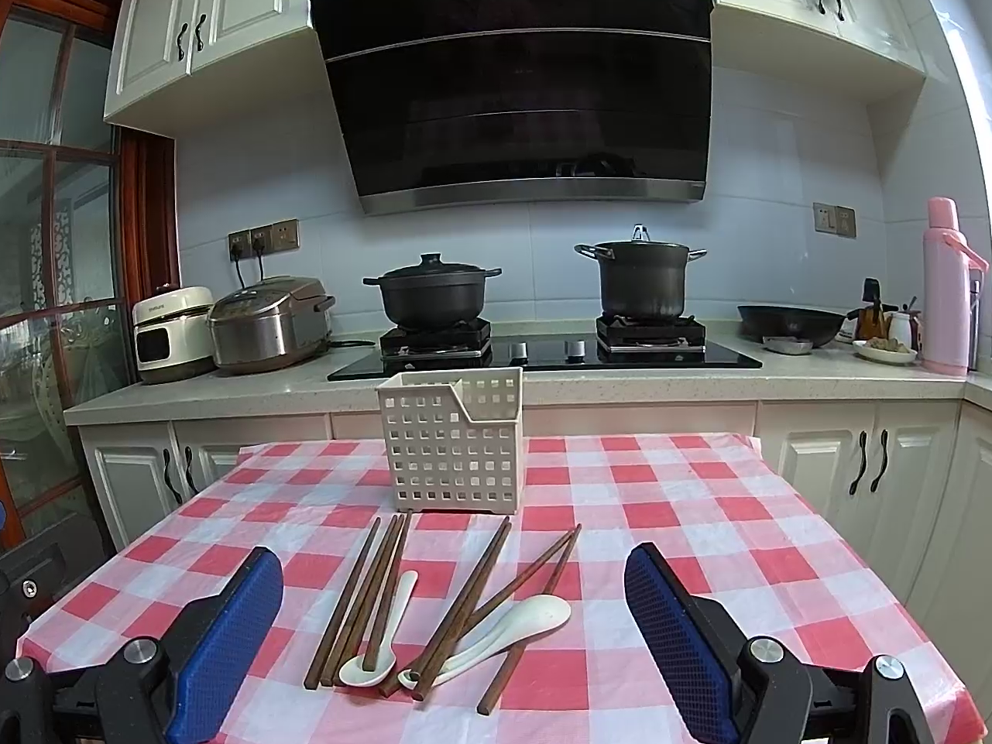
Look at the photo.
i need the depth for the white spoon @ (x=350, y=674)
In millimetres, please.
292 millimetres

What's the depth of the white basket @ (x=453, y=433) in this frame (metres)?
0.501 metres

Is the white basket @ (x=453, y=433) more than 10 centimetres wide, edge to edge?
yes

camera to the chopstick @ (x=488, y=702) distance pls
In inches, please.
10.5 inches

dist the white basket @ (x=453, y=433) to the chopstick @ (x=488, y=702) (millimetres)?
289 millimetres

